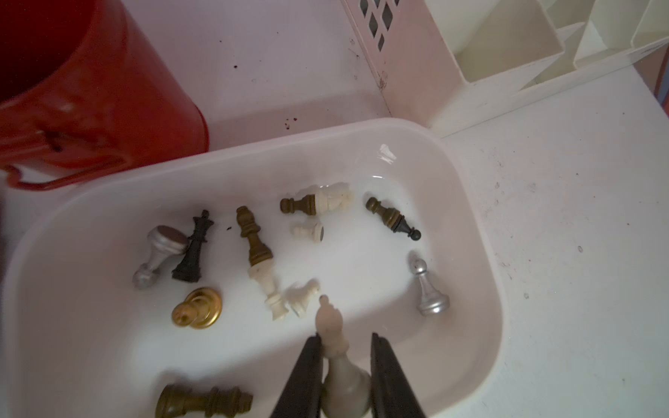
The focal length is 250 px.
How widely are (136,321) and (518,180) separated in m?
0.337

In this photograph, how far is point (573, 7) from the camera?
21.7 cm

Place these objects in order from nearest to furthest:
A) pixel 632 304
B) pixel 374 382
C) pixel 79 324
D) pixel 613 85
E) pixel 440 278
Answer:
pixel 374 382 → pixel 79 324 → pixel 440 278 → pixel 632 304 → pixel 613 85

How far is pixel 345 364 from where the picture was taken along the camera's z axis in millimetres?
86

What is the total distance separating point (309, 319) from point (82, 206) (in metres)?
0.148

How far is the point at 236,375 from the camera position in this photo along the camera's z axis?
7.07 inches

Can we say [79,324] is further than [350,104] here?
No

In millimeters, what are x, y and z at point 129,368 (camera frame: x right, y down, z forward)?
(-136, 100, 172)

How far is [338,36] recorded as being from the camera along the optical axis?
245 millimetres

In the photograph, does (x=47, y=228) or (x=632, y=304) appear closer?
(x=47, y=228)

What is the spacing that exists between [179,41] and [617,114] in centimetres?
45.9

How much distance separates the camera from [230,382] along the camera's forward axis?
0.178 metres

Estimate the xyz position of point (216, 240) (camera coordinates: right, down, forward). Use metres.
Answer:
(-0.088, 0.023, 0.194)

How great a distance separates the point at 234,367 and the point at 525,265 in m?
0.256

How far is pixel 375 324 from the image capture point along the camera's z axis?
0.197m

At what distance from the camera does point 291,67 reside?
9.12 inches

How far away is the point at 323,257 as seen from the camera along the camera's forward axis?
0.202 metres

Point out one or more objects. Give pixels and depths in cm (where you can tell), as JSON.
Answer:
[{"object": "desk", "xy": [587, 260], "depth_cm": 23.4}, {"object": "storage box", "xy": [486, 284]}, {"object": "red cup", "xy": [99, 104], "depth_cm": 10.8}]
